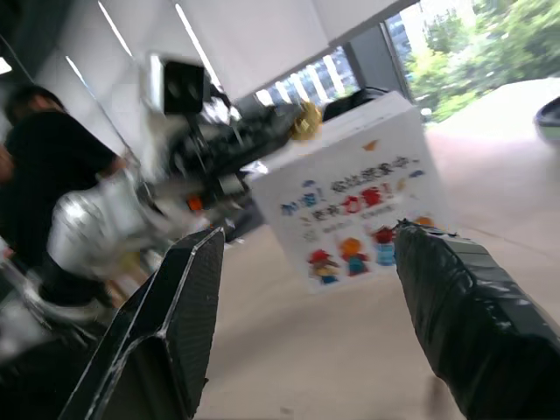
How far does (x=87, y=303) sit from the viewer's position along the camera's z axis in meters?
0.350

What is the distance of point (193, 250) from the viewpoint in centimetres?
7.7

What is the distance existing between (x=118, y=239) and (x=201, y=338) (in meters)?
0.264

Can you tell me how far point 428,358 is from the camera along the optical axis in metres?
0.079

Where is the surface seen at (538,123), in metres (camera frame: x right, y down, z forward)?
(0.363, -0.118, 0.471)

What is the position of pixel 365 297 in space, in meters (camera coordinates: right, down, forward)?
(0.091, 0.088, 0.345)

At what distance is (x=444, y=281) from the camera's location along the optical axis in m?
0.072

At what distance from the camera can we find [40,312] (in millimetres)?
334

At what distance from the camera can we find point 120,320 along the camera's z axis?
64 millimetres

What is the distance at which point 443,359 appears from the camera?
0.239 ft

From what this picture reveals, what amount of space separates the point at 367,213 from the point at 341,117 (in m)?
0.132

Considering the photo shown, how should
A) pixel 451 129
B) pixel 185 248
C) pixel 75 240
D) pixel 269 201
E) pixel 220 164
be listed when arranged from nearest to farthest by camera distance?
1. pixel 185 248
2. pixel 220 164
3. pixel 75 240
4. pixel 269 201
5. pixel 451 129

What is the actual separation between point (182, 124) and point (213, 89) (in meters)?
0.044

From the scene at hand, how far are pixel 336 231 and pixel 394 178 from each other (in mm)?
82

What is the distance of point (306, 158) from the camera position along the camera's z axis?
1.103 feet

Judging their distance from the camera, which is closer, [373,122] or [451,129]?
[373,122]

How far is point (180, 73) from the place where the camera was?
24.5 centimetres

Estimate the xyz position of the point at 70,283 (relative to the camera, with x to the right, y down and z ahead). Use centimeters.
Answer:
(-19.7, 7.1, 33.3)

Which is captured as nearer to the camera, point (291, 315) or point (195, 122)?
point (195, 122)

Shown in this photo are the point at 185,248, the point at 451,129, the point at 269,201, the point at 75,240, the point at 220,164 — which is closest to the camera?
the point at 185,248

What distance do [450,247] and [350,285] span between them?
1.007 ft

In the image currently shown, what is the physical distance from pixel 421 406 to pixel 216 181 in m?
0.214

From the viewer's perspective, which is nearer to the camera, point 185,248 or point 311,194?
point 185,248
